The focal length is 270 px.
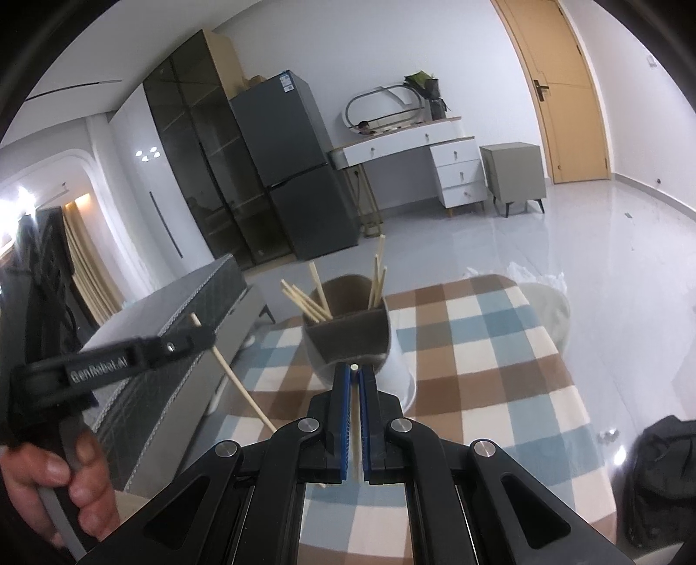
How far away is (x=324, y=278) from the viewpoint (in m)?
1.666

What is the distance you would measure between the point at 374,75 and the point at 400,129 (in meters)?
0.695

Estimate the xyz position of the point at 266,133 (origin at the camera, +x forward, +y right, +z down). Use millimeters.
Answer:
(1483, -599, -1144)

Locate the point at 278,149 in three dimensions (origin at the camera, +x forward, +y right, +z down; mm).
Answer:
(1550, -519, -1034)

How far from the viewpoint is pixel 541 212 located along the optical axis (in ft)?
4.809

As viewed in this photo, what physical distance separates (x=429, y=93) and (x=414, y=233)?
1.144 m

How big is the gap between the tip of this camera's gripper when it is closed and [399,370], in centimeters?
19.8

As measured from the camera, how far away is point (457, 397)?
1.089ft

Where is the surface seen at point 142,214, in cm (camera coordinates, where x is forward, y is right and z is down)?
(198.5, -217.1, -89.4)

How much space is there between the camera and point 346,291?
341mm

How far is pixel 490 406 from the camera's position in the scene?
0.980 ft

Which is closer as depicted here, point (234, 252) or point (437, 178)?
point (437, 178)

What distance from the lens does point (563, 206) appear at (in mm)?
1432

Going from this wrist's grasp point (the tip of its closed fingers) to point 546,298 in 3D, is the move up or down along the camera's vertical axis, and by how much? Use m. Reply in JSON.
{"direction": "up", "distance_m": 0.046}

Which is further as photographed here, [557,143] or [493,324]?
[557,143]

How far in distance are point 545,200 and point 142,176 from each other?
11.704 ft

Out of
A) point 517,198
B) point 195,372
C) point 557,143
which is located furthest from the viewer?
point 557,143

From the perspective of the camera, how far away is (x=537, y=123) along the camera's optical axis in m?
1.564

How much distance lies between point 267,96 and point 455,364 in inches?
74.97

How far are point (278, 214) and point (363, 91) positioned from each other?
123.9 centimetres

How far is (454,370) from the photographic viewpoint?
1.220ft

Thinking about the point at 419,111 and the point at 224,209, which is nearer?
the point at 419,111

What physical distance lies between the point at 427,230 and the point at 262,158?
126.0 cm

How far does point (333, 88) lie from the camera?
167.0cm

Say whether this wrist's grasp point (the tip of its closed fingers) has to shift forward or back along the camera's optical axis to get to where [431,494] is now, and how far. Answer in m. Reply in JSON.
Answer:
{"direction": "back", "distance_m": 0.079}

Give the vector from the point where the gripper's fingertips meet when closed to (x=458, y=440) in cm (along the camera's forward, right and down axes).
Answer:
(15.1, 12.6, 13.3)

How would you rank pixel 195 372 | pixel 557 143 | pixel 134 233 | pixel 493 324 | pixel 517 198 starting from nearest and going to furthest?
1. pixel 493 324
2. pixel 195 372
3. pixel 517 198
4. pixel 557 143
5. pixel 134 233
